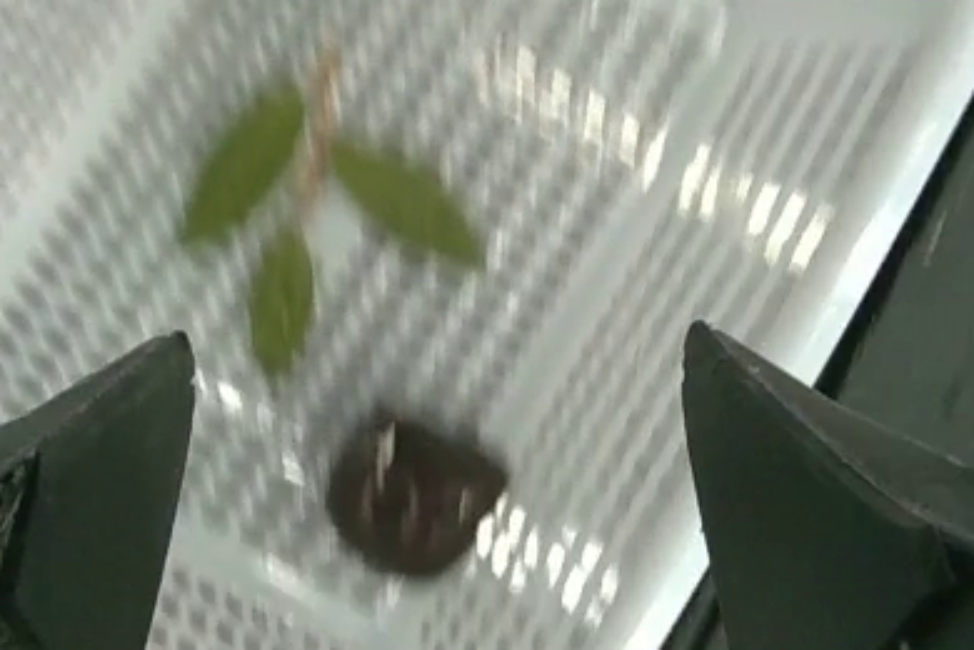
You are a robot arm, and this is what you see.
- the green leaf at pixel 395,191 real width (mm): 27
- the green leaf at pixel 395,191 distance from viewpoint (mm): 357
- object length the green leaf at pixel 395,191 (mm): 65
